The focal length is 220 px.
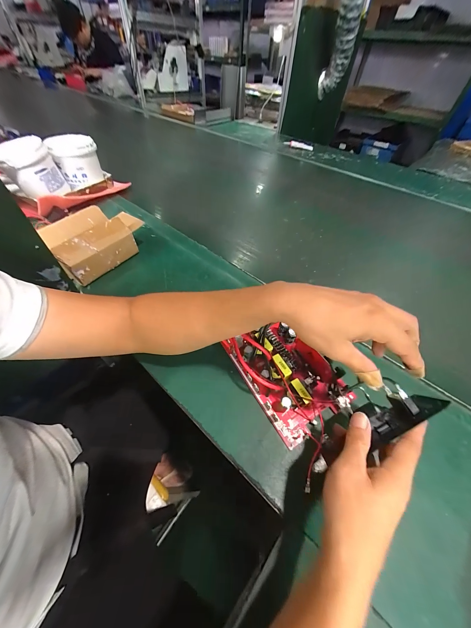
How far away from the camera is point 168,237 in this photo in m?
0.562

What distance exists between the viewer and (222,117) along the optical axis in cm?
129.2

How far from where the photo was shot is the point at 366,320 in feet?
0.625

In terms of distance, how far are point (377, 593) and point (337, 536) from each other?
0.373 ft

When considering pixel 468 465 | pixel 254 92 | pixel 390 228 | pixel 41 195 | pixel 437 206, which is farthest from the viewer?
pixel 254 92

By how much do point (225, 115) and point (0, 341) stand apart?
1604 millimetres

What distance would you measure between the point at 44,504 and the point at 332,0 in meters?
1.990

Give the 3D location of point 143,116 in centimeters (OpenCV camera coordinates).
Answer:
(-64.2, -138.5, 152.7)

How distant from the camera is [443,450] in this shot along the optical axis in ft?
0.945

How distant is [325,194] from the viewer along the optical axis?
109.5cm

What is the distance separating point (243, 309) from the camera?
23.5 centimetres

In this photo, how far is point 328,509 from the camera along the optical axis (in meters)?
0.188

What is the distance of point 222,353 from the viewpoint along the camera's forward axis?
0.366 metres

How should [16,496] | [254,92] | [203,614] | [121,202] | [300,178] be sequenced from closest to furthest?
[16,496], [203,614], [121,202], [300,178], [254,92]

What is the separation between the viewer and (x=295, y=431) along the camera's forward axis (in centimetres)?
29.5

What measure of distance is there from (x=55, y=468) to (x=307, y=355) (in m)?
0.400

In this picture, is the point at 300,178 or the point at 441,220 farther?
the point at 300,178

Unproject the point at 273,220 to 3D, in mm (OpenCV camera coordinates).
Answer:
(244, -598, 1397)

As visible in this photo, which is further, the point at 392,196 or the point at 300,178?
the point at 300,178

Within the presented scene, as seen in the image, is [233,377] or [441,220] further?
[441,220]

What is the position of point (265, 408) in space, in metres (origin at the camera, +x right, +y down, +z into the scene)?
(0.043, 0.136, 0.313)

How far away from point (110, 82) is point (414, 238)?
235.4 cm

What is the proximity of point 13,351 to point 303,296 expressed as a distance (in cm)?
28.4
